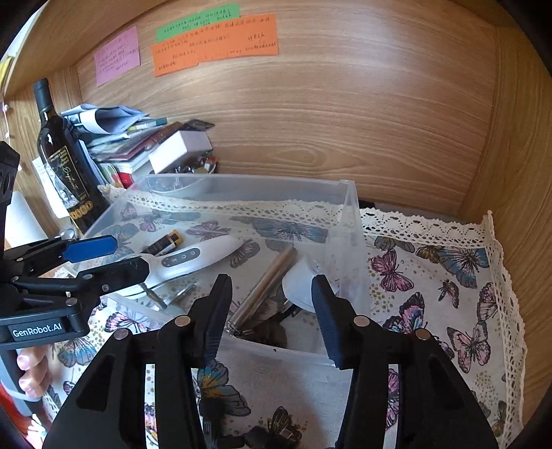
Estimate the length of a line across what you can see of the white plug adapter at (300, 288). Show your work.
True size ≈ 3.7 cm
Edges: (295, 305), (310, 258)
Apparent size = √((310 - 295)² + (305 - 258)²) = 49 px
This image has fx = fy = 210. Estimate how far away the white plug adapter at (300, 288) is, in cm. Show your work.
Distance from the camera = focal length × true size / apparent size = 210 × 3.7 / 49 = 15.9 cm
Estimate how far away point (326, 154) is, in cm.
28.4
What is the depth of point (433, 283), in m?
0.18
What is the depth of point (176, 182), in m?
0.24
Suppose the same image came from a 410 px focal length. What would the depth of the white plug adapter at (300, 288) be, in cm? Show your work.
Distance from the camera = focal length × true size / apparent size = 410 × 3.7 / 49 = 31.0 cm
